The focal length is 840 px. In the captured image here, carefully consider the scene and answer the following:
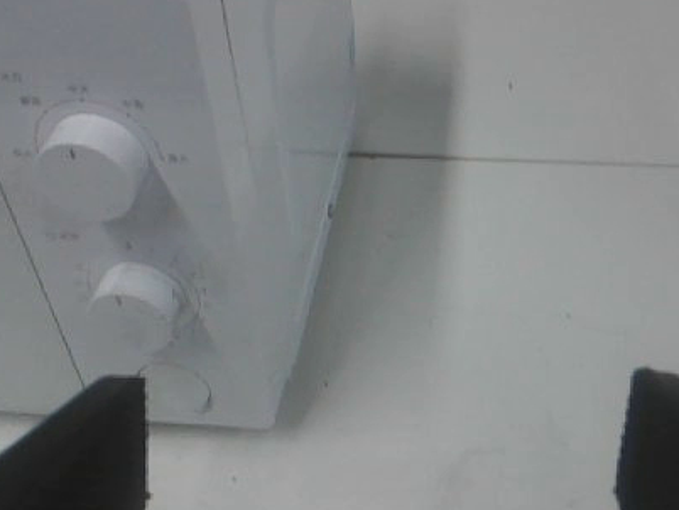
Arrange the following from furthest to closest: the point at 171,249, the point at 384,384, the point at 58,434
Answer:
the point at 384,384
the point at 171,249
the point at 58,434

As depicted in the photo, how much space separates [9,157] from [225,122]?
8.5cm

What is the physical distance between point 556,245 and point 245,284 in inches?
9.61

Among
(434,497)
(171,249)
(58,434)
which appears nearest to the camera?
(58,434)

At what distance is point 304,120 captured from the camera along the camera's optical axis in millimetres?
456

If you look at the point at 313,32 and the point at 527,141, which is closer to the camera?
the point at 313,32

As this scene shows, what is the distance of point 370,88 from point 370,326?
25.4cm

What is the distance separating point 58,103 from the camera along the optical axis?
31.1cm

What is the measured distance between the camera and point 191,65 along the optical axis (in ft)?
0.975

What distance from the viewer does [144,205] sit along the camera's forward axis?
338mm

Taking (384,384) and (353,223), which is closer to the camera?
(384,384)

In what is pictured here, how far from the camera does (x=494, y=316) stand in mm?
491

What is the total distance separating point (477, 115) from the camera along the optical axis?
0.639 m

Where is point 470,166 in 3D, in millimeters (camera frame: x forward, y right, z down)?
(595, 93, -63)

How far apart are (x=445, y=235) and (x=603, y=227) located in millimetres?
103

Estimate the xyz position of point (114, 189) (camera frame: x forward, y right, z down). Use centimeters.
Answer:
(31.4, -8.2, -2.4)

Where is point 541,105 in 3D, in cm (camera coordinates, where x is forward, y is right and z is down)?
(64.2, 15.6, -11.6)

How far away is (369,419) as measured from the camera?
0.446 m

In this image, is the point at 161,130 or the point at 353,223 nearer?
the point at 161,130

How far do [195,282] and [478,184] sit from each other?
272 mm

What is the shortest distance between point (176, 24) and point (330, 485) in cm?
23.8

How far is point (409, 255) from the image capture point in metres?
0.534

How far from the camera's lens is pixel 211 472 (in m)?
0.432
